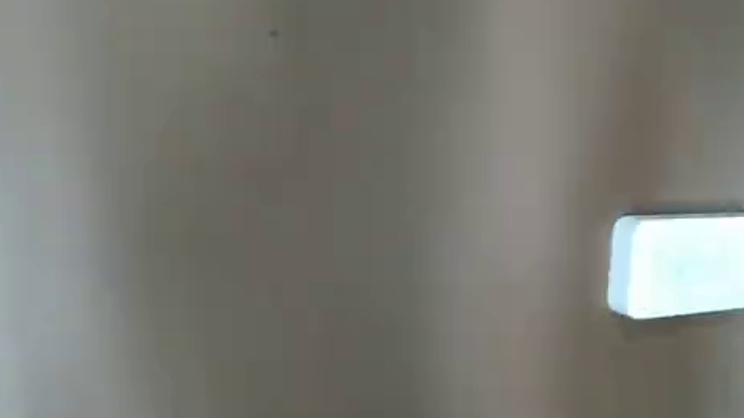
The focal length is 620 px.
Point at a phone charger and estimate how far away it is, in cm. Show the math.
Position in the image: (677, 264)
Edges: (696, 216), (697, 313)
Size in pixels = sqrt((697 - 696)**2 + (313 - 216)**2) = 97 px
Actual size ~ 8.7 cm
Distance = focal length * actual size / size in pixels = 620 * 8.7 / 97 = 55.6 cm
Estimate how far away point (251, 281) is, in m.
0.425
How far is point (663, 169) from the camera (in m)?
0.546
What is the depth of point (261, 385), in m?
0.438
